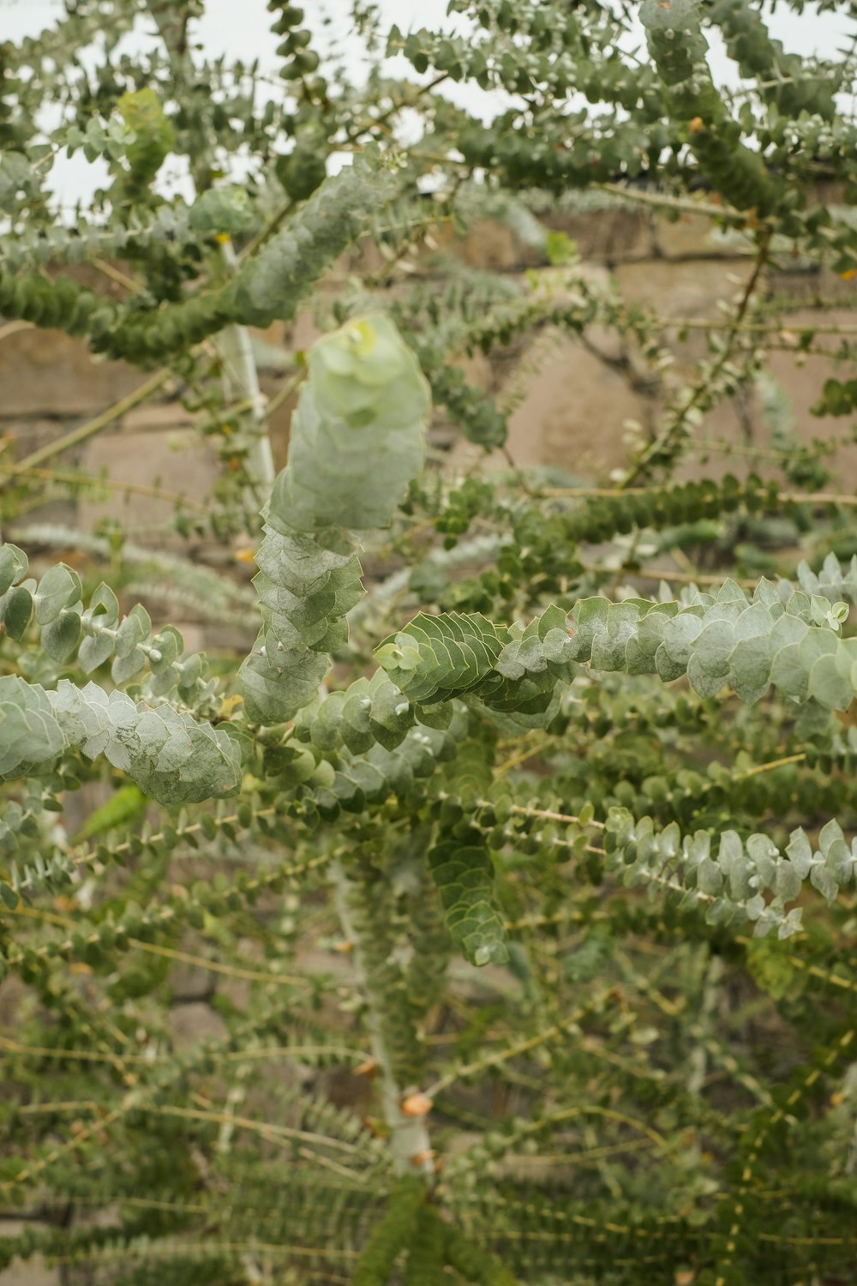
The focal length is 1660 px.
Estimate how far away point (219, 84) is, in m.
1.96
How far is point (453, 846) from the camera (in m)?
1.53
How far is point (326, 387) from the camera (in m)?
1.06
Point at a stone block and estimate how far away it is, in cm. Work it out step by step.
Pixel: (571, 409)
Edges: (528, 350), (613, 467)
Apparent size = √((613 − 528)² + (467 − 350)²) = 145 px
Actual size ≈ 28.6 cm
Distance = focal length × actual size / apparent size = 1660 × 28.6 / 145 = 327.4 cm
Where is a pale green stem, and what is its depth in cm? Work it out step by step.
Pixel: (391, 1090)
Edges: (332, 864), (416, 1173)
Apparent size = √((416 − 332)² + (1173 − 864)²) = 320 px
Actual size ≈ 38.0 cm
Distance = focal length × actual size / apparent size = 1660 × 38.0 / 320 = 197.1 cm
